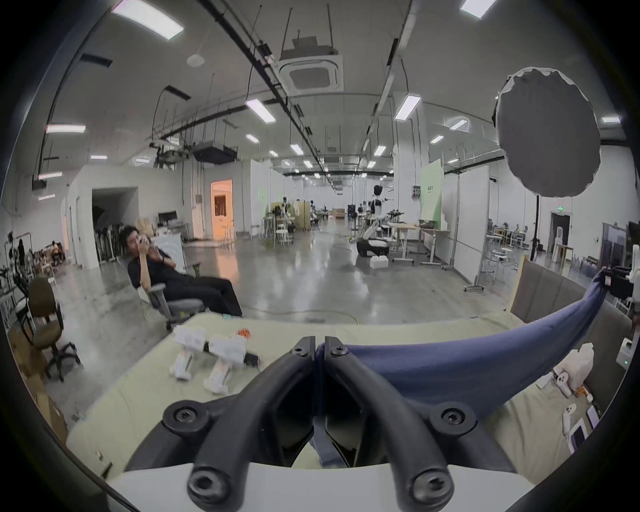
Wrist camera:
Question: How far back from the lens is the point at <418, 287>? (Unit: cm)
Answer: about 243.9 cm

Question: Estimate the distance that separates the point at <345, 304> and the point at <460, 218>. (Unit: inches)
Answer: about 98.9 in

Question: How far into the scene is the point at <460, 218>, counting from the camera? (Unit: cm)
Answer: about 265.0 cm

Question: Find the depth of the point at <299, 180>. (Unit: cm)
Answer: about 692.1 cm

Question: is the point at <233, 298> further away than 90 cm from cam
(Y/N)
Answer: Y

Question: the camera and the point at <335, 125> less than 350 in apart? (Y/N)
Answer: Y

